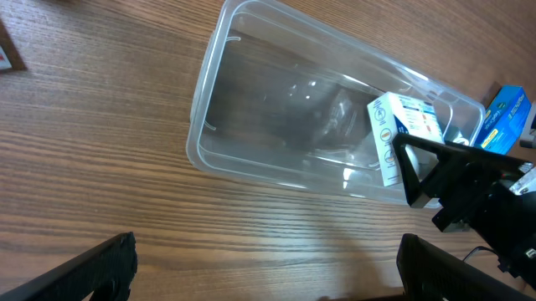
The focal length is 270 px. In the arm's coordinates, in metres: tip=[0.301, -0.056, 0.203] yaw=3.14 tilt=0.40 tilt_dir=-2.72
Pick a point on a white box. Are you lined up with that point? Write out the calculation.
White box: at (400, 114)
Going straight down, the gripper lands at: (194, 126)
Error right in the picture ≈ 0.223 m
Error up in the picture ≈ 0.011 m
Picture right, in the arm's axes = (cos(yaw), sin(yaw)) = (cos(3.14), sin(3.14)) = (-1.000, 0.002)
Picture up, in the arm's axes = (-sin(yaw), cos(yaw)) = (-0.002, -1.000)
Move = error right · picture right + error up · picture up = 0.223 · (-1.000, 0.002) + 0.011 · (-0.002, -1.000) = (-0.223, -0.011) m
New position = tip + move = (0.301, -0.056) + (-0.223, -0.011) = (0.078, -0.067) m
Distance to move = √((-0.223)² + (-0.011)²) = 0.223 m
Lined up (within 0.02 m)? 0.223 ≥ 0.02, so no
